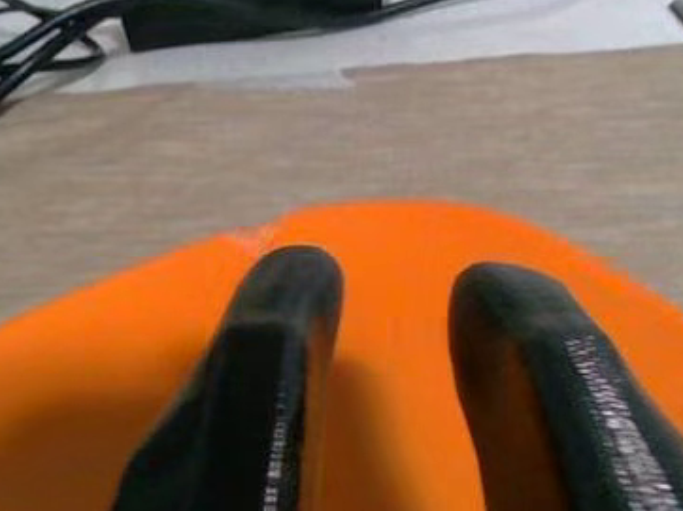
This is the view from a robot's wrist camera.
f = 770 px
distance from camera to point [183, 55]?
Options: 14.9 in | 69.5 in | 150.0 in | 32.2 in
14.9 in
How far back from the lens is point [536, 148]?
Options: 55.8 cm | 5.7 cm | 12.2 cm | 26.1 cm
26.1 cm
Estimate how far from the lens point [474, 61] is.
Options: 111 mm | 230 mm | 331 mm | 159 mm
331 mm
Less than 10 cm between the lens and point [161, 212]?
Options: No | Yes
No
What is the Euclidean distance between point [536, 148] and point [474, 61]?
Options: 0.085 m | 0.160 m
0.085 m
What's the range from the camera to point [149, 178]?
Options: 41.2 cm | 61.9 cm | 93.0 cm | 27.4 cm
27.4 cm
